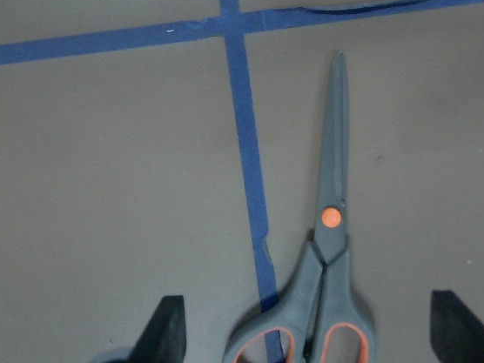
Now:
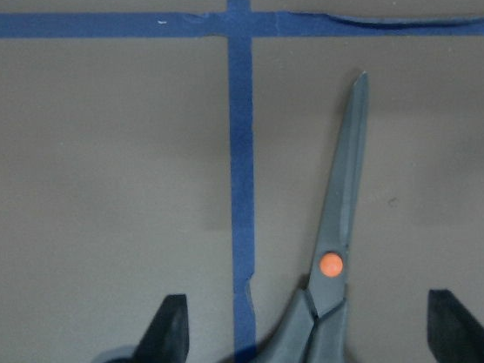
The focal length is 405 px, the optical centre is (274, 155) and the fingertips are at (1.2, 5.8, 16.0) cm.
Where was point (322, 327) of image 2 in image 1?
[329, 271]
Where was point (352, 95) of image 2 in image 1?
[332, 72]
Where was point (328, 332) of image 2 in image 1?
[335, 275]
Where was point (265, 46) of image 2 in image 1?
[256, 40]
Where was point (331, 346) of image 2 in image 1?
[339, 286]
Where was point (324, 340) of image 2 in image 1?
[332, 282]
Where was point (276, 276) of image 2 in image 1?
[287, 231]
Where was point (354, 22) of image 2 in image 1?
[327, 10]
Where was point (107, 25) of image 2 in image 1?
[126, 39]
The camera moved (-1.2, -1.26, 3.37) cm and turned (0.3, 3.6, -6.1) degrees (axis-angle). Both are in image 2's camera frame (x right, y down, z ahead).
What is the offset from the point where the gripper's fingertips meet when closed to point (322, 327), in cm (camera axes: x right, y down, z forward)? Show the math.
Match in image 1: (329, 271)
Lens distortion: small
With the camera's turn undone = (329, 271) rotated by (-0.3, -3.6, 6.1) degrees = (291, 276)
Shift in y = 276 - 327 = -51 px
Pixels from centre = 276 - 155 = 121 px
Depth = (focal length * move down - pixels from centre * move ahead) / shift = (405 * (-1.26) - 121 * 3.37) / (-51) = (-510.3 - 407.77) / (-51) = -918.07 / (-51) = 18.0 cm
Right of the camera = (x - centre x) * depth / focal length = (322 - 274) * 18.0 / 405 = 2.1 cm
Down from the camera = (y - centre y) * depth / focal length = (327 - 155) * 18.0 / 405 = 7.6 cm
From the fingertips = (right, down, depth) - fingertips = (2.1, 7.6, 18.0) - (1.2, 5.8, 16.0) = (0.9, 1.8, 2.0) cm
If I closed now, would that point be between the fingertips? no
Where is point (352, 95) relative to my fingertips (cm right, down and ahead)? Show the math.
Match in image 1: (332, 72)
Lens distortion: small
With the camera's turn undone = (332, 72) rotated by (-0.3, -3.6, 6.1) degrees = (315, 80)
Shift in x = 315 - 352 = -37 px
Pixels from centre = 315 - 274 = 41 px
Depth = (focal length * move right - pixels from centre * move ahead) / shift = (405 * (-1.2) - 41 * 3.37) / (-37) = (-486 - 138.17) / (-37) = -624.17 / (-37) = 16.9 cm
Right of the camera = (x - centre x) * depth / focal length = (352 - 274) * 16.9 / 405 = 3.3 cm
Down from the camera = (y - centre y) * depth / focal length = (95 - 155) * 16.9 / 405 = -2.5 cm
From the fingertips = (right, down, depth) - fingertips = (3.3, -2.5, 16.9) - (1.2, 5.8, 16.0) = (2.1, -8.3, 0.9) cm
If I closed now, would that point be between the fingertips? no
